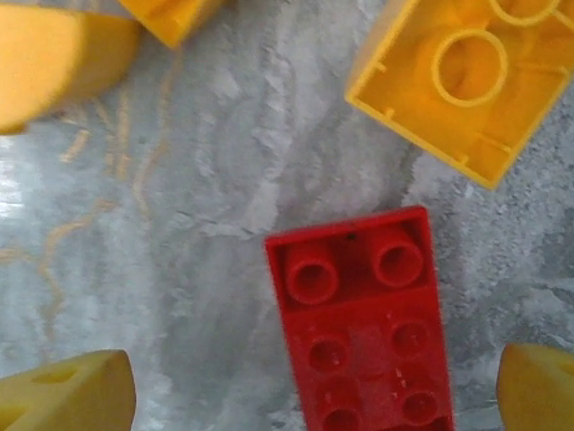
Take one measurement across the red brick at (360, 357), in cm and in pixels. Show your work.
Physical size: about 3.1 cm
Opposite edges: (293, 371), (444, 341)
Size in pixels = sqrt((444 - 293)^2 + (371 - 341)^2) = 154 px
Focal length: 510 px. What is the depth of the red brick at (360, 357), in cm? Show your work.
Depth = focal length * physical size / size in pixels = 510 * 3.1 / 154 = 10.3 cm
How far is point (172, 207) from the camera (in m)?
0.111
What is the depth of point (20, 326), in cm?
11.5
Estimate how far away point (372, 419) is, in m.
0.106
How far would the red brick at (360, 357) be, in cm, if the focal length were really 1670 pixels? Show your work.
Depth = focal length * physical size / size in pixels = 1670 * 3.1 / 154 = 33.6 cm
